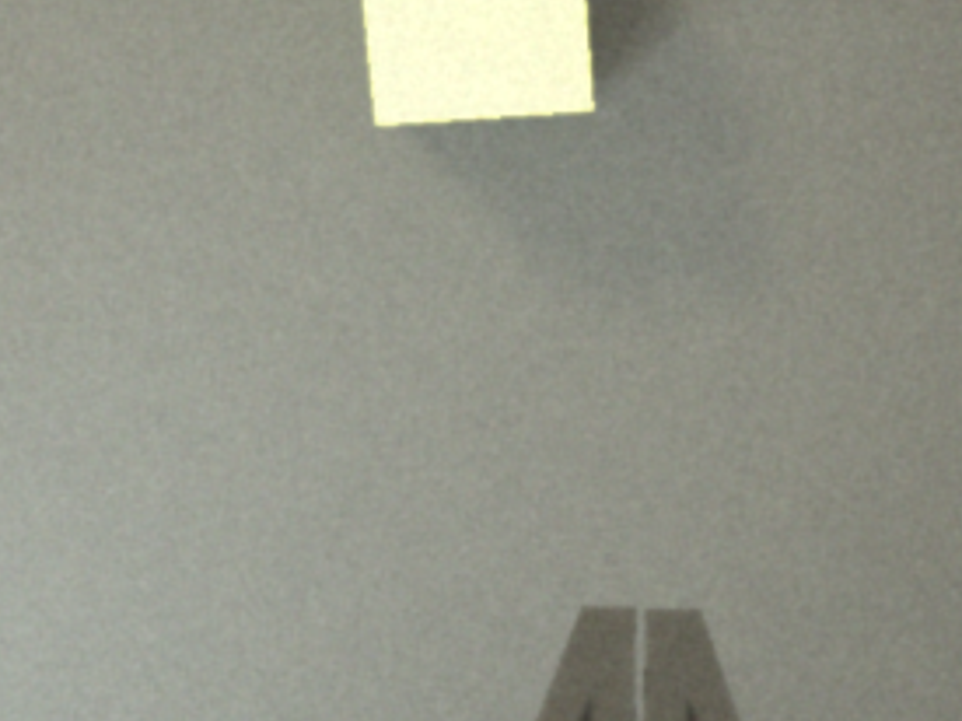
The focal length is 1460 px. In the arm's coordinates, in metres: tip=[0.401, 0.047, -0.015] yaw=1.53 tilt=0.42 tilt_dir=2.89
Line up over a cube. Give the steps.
Cube: at (474, 5)
Going straight down, the gripper lands at: (584, 399)
Error right in the image: about -0.014 m
Error up in the image: about 0.049 m
Image right, in the arm's axes = (cos(yaw), sin(yaw)) = (cos(1.53), sin(1.53)) = (0.041, 0.999)
Image up, in the arm's axes = (-sin(yaw), cos(yaw)) = (-0.999, 0.041)
Move = error right * image right + error up * image up = -0.014 * (0.041, 0.999) + 0.049 * (-0.999, 0.041) = (-0.050, -0.012) m
Goal = tip + move = (0.401, 0.047) + (-0.050, -0.012) = (0.351, 0.035) m
Distance to move = sqrt((-0.050)^2 + (-0.012)^2) = 0.051 m
Already lined up (within 0.02 m)? 0.051 >= 0.02, so no
